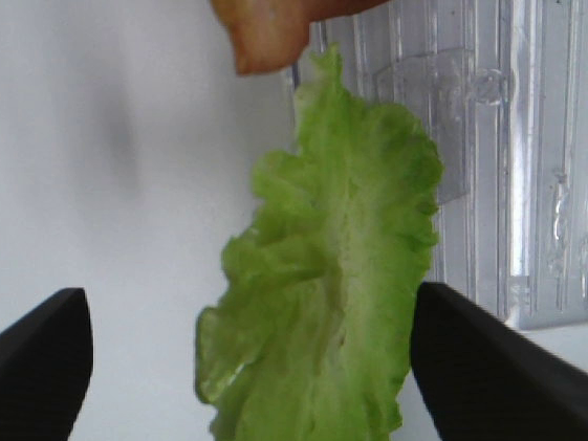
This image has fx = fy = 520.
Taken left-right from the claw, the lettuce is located 0.012 m right.
